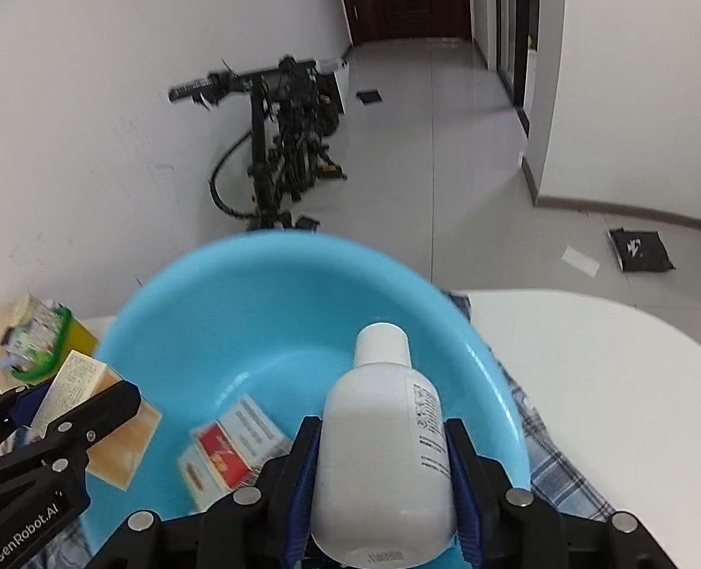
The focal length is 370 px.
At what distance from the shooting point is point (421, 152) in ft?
5.87

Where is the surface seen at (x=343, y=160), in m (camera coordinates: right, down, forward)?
(-0.043, -0.658, 1.861)

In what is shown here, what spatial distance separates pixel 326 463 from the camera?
0.09m

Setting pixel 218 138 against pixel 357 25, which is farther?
pixel 357 25

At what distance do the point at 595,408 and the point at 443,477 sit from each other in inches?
11.13

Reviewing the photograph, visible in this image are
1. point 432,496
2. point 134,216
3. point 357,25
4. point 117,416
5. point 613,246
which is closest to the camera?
point 432,496

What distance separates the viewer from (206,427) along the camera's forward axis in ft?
0.85

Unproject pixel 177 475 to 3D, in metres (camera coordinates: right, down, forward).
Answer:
(-0.152, 0.155, 0.254)

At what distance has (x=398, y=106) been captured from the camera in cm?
216.0

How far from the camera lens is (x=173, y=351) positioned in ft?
0.85

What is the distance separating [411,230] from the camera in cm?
145.2

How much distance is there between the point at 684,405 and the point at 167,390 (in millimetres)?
494

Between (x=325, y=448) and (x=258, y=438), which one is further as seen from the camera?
(x=258, y=438)

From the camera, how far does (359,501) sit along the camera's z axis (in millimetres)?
76

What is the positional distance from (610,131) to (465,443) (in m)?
1.47

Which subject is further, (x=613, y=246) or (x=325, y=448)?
(x=613, y=246)

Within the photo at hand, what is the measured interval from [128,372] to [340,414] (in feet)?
0.71

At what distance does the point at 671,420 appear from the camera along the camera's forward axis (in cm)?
23.7

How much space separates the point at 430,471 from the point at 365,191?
1.65 meters

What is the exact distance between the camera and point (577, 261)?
1.21 metres

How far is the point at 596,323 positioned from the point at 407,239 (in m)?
1.13

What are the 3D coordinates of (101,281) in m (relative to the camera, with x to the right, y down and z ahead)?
(-0.664, -0.031, 0.808)

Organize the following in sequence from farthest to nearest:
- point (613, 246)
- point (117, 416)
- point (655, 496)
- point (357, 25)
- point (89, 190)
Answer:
1. point (357, 25)
2. point (613, 246)
3. point (89, 190)
4. point (655, 496)
5. point (117, 416)
